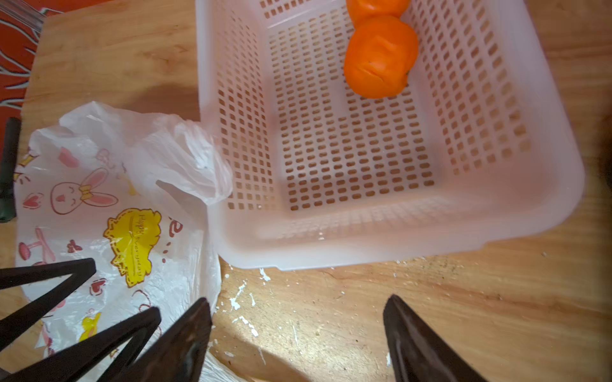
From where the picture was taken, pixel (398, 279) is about 23.9 centimetres away.
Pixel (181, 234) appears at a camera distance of 32.0 centimetres.
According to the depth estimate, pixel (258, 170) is 25.6 centimetres from the camera.
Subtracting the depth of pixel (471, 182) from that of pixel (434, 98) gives 3.7 centimetres.
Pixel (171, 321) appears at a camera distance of 30.7 centimetres.
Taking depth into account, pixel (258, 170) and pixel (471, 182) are 21.9 centimetres apart.
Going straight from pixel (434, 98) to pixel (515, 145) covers 10.5 centimetres.
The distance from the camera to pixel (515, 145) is 15.6 centimetres.
